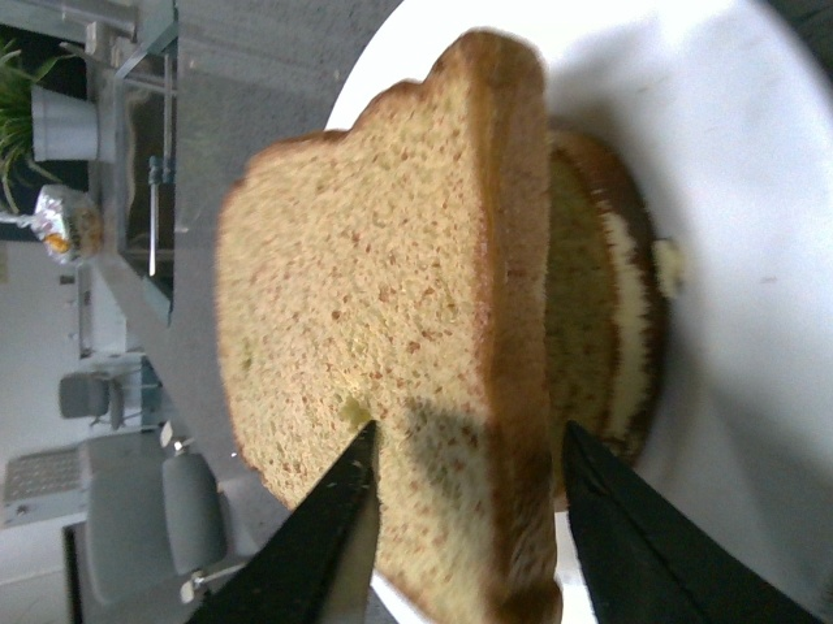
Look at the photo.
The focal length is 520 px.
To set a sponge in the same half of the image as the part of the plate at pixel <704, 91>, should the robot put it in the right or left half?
right

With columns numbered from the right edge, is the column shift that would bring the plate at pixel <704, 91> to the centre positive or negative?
positive

